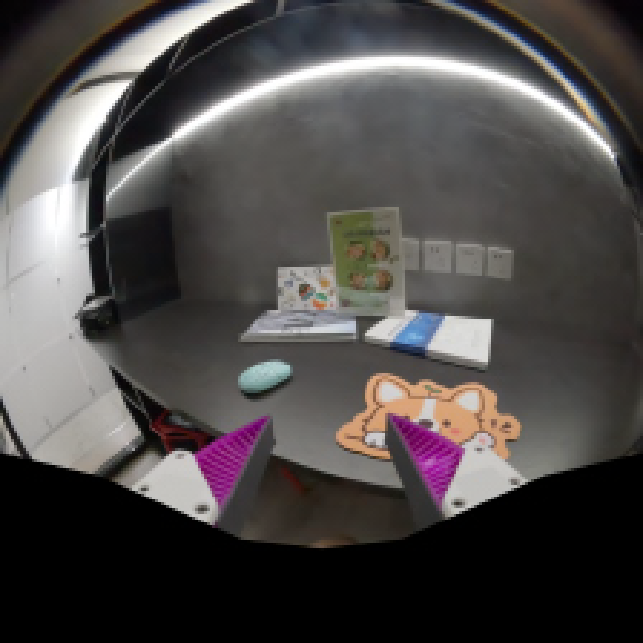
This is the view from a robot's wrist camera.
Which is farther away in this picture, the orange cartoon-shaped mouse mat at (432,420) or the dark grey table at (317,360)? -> The dark grey table
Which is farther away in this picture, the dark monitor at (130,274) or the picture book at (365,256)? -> The dark monitor
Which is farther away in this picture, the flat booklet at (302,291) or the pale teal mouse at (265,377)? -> The flat booklet
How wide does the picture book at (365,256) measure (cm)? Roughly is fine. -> 20 centimeters
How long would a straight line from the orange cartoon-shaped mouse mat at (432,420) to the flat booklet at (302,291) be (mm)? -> 619 millimeters
